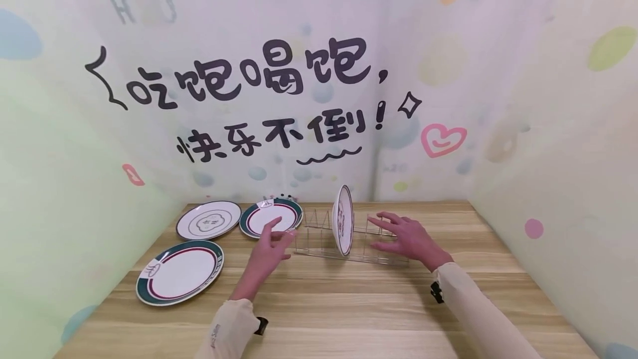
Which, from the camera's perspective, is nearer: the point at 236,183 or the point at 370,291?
the point at 370,291

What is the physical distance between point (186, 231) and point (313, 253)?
408mm

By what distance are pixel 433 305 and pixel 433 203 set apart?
1.338 ft

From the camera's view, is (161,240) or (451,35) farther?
(161,240)

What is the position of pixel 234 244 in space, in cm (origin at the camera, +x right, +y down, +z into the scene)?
(-25.1, 21.1, 69.9)

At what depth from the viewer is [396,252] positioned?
1.777 feet

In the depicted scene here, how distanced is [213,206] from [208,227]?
0.335 feet

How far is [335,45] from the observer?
0.535m

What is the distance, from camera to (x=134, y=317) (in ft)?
1.599

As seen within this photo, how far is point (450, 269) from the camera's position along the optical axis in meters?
0.454

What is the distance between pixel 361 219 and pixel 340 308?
304 mm

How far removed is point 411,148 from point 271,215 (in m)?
0.505

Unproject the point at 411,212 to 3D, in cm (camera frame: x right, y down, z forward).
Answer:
(29.9, 11.9, 77.5)

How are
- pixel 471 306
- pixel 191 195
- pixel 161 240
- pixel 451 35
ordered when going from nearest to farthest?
pixel 471 306
pixel 451 35
pixel 161 240
pixel 191 195

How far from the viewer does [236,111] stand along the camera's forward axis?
2.106 ft

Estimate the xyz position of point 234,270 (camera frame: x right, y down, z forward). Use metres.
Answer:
(-0.227, 0.265, 0.630)

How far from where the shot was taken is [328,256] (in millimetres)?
637

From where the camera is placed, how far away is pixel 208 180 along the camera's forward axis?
31.30 inches

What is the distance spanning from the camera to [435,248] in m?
0.512

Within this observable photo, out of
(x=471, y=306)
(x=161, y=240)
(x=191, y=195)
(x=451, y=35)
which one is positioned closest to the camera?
(x=471, y=306)

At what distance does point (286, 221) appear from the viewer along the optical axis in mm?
748

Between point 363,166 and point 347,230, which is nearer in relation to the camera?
point 347,230

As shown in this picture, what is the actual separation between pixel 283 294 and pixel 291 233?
165mm
